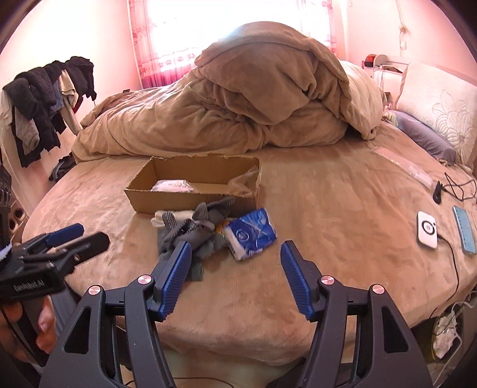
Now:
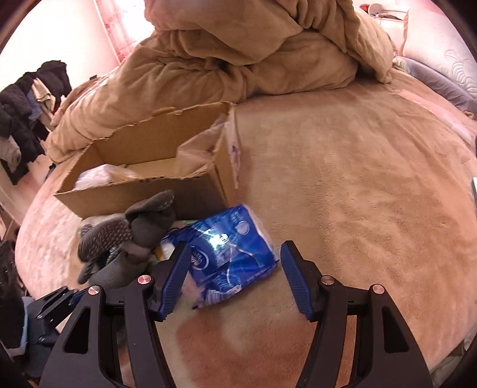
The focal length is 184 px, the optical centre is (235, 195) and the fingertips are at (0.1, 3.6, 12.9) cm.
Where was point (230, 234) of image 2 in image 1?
[258, 224]
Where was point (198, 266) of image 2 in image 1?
[243, 239]
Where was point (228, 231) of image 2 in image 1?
[257, 222]
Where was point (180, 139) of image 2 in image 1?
[224, 173]
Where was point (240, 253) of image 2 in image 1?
[262, 233]
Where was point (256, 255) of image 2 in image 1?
[268, 234]
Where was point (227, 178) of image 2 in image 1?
[256, 200]
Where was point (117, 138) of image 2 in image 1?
[175, 162]
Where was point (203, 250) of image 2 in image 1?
[246, 231]
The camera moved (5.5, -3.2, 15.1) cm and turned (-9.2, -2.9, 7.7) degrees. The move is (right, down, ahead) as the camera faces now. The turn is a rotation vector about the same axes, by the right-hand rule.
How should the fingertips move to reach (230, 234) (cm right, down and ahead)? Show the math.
Match in image 1: (258, 224)
Lens distortion: small
Without the rotation = (258, 224) rotated by (9.2, 2.9, -7.7) degrees = (269, 190)
Disparity in y = 190 − 234 = -44 px
Pixels from centre = 190 − 195 = -5 px
Depth = (focal length × move down − pixels from centre × move ahead) ÷ disparity = (184 × (-3.2) − (-5) × 15.1) ÷ (-44) = (-588.8 − (-75.5)) ÷ (-44) = -513.3 ÷ (-44) = 11.7 cm
Right of the camera = (x − centre x) × depth ÷ focal length = (230 − 235) × 11.7 ÷ 184 = -0.3 cm
Down from the camera = (y − centre y) × depth ÷ focal length = (234 − 195) × 11.7 ÷ 184 = 2.5 cm
Offset = (right, down, depth) − fingertips = (-0.3, 2.5, 11.7) − (0.1, 3.6, 12.9) = (-0.4, -1.1, -1.2) cm
Would the fingertips close on that exact spot? maybe
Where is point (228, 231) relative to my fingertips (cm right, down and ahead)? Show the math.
Match in image 1: (257, 222)
Lens distortion: small
Without the rotation = (257, 222) rotated by (9.2, 2.9, -7.7) degrees = (268, 189)
Disparity in y = 189 − 231 = -42 px
Pixels from centre = 189 − 195 = -6 px
Depth = (focal length × move down − pixels from centre × move ahead) ÷ disparity = (184 × (-3.2) − (-6) × 15.1) ÷ (-42) = (-588.8 − (-90.6)) ÷ (-42) = -498.2 ÷ (-42) = 11.9 cm
Right of the camera = (x − centre x) × depth ÷ focal length = (228 − 235) × 11.9 ÷ 184 = -0.5 cm
Down from the camera = (y − centre y) × depth ÷ focal length = (231 − 195) × 11.9 ÷ 184 = 2.3 cm
Offset = (right, down, depth) − fingertips = (-0.5, 2.3, 11.9) − (0.1, 3.6, 12.9) = (-0.6, -1.3, -1.0) cm
Would the fingertips close on that exact spot? maybe
